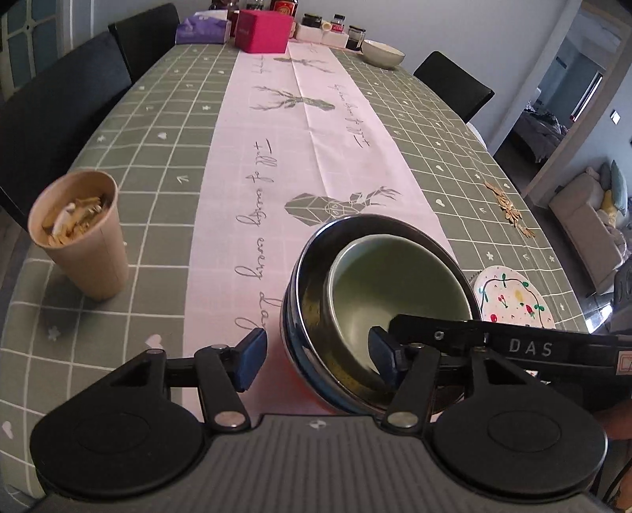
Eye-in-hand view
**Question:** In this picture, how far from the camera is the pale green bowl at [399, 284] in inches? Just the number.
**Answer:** 7.5

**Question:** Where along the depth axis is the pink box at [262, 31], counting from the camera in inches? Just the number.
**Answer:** 22.6

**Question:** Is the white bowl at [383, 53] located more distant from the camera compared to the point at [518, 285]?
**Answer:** yes

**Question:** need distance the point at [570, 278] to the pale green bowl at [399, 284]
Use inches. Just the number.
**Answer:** 98.4

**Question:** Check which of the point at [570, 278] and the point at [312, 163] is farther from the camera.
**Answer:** point at [570, 278]

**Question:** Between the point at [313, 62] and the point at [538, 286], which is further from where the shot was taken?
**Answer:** point at [313, 62]

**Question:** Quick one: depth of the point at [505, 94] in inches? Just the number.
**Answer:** 45.0

